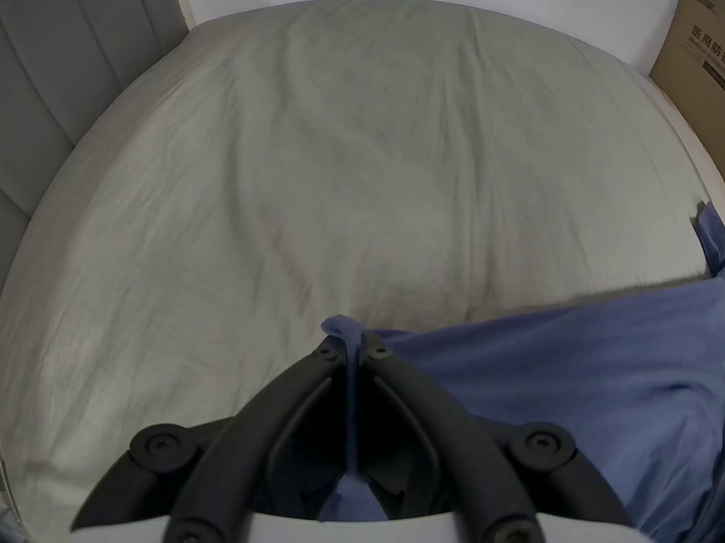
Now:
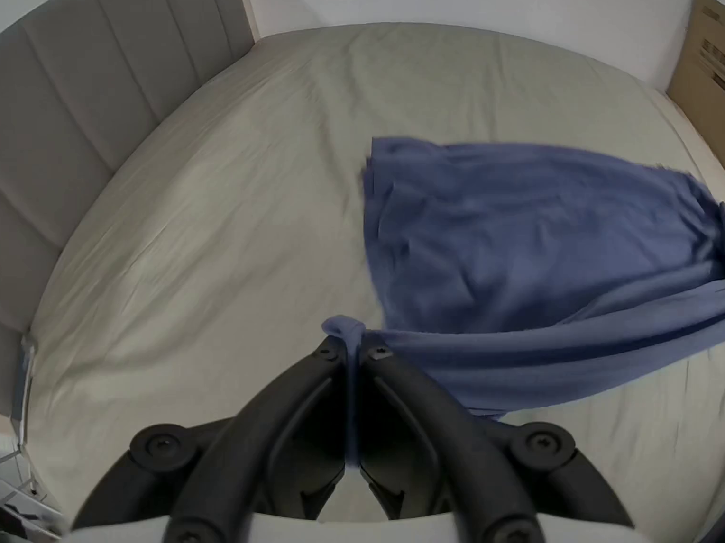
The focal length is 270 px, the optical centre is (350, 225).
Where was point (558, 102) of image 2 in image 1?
[552, 93]
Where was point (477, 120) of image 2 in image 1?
[452, 120]
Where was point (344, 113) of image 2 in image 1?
[265, 124]
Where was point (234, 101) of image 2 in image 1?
[144, 113]
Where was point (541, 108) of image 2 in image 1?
[534, 102]
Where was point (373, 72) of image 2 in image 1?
[312, 60]
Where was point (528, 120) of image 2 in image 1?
[522, 122]
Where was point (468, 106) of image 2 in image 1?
[440, 103]
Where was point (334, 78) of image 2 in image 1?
[260, 72]
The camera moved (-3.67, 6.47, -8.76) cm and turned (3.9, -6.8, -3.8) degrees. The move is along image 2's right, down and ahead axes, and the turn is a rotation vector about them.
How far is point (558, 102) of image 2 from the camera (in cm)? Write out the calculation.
In image 1: (552, 93)
Lens distortion: too large to triangulate
Depth by eye: about 32.2 cm
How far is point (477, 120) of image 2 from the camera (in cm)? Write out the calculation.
In image 1: (452, 120)
Lens distortion: too large to triangulate
Depth by eye: about 29.7 cm
